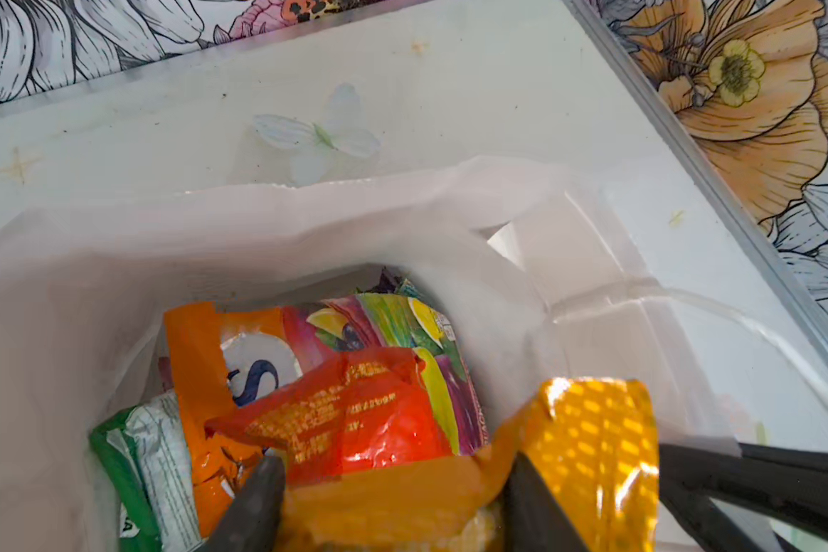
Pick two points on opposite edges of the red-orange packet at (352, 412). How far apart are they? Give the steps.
Actual span ≈ 7.0 cm
Edge pixels: (230, 437), (428, 397)
Span in the image = √((428 - 230)² + (437 - 397)²) = 202 px
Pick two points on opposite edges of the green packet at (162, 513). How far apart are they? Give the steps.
Actual span ≈ 2.8 cm
Edge pixels: (119, 522), (195, 508)
Span in the image = √((195 - 119)² + (522 - 508)²) = 77 px
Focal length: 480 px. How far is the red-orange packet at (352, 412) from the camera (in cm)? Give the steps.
Depth = focal length × actual span / span in the image = 480 × 7.0 / 202 = 16.6 cm
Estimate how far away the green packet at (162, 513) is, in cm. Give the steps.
Depth = focal length × actual span / span in the image = 480 × 2.8 / 77 = 17.5 cm
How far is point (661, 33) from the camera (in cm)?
56.9
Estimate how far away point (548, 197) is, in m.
0.160
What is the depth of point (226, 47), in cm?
48.7
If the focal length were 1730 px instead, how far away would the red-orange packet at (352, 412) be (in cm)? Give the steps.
Depth = focal length × actual span / span in the image = 1730 × 7.0 / 202 = 60.0 cm
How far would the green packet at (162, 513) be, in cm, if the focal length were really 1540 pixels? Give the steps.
Depth = focal length × actual span / span in the image = 1540 × 2.8 / 77 = 56.0 cm
